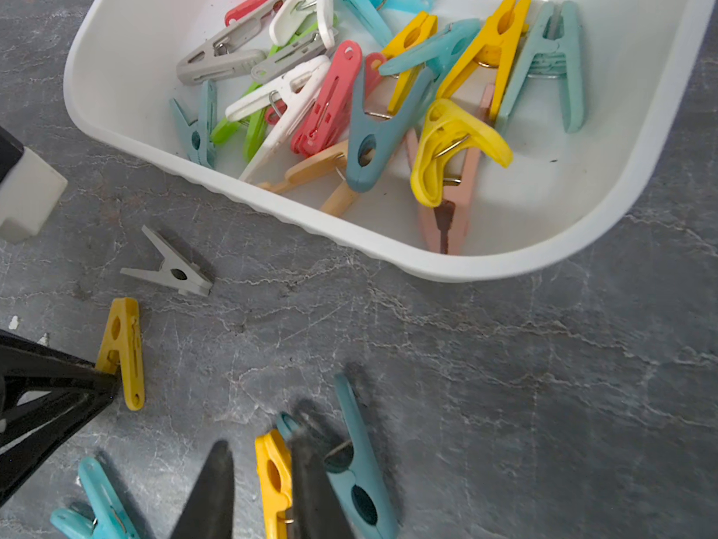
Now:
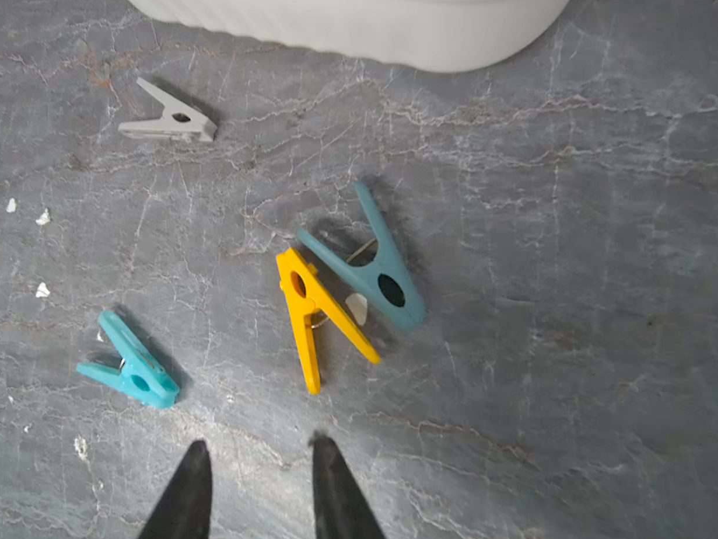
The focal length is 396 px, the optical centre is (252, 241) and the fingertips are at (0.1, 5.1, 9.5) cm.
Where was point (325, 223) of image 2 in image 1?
[306, 405]
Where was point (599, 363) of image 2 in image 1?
out of view
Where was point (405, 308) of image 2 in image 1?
[376, 527]
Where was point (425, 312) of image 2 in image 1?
[397, 531]
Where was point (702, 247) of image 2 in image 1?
[682, 513]
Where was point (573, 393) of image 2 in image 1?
out of view
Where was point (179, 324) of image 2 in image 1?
[157, 485]
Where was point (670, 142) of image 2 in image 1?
[648, 390]
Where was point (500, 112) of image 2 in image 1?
[482, 323]
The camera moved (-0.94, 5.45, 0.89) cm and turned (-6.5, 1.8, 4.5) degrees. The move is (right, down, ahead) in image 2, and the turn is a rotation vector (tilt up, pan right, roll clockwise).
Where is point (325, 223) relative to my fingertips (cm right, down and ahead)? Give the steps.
Match in image 1: (306, 405)
Lens distortion: small, but non-square pixels can throw off triangulation
Depth ~ 17.9 cm
Right of the camera = (x - centre x) * depth / focal length = (325 - 252) * 17.9 / 396 = 3.3 cm
Down from the camera = (y - centre y) * depth / focal length = (223 - 241) * 17.9 / 396 = -0.8 cm
Offset = (right, down, depth) - fingertips = (3.3, -0.8, 17.9) - (0.1, 5.1, 9.5) = (3.2, -5.9, 8.4) cm
Is that point where the fingertips would close? no
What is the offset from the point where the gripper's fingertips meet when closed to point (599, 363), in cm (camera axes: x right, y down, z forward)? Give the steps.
Match in image 1: out of view, so can't triangulate
Depth ~ 13.7 cm
Right of the camera ~ 12.0 cm
Down from the camera ~ 4.0 cm
Offset = (right, down, depth) - fingertips = (12.0, 4.0, 13.7) - (0.1, 5.1, 9.5) = (11.9, -1.1, 4.2) cm
Is that point where the fingertips would close? no
